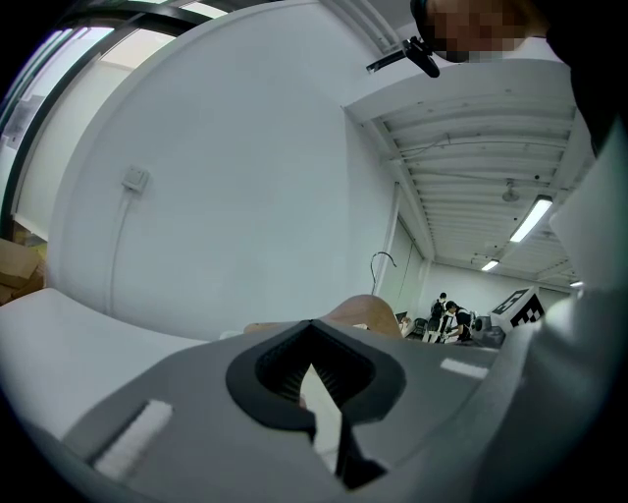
**What is the distance between the camera and the point at <269, 211>? Tell me briefly.**
70.1 cm.

**Give the depth of the point at <207, 284> relative to the camera. Tell me briefly.**
I'd estimate 55.1 cm.

**how far the point at <269, 211> from the point at <212, 327>
Tell me briefly.**
That's roughly 62.3 cm.

**Find the depth of the point at <399, 275>. Tell me briefly.**
It's 261.9 cm away.

**Estimate depth: the point at <317, 299>. Tell me briefly.**
About 99.1 cm from the camera.

**which one closer to camera, the point at <335, 318> or the point at <212, 327>? Tell me briefly.**
The point at <335, 318> sits closer.

**What's the z-distance of the point at <424, 329> from the camera? Tell me briefly.**
Maybe 366.3 cm.

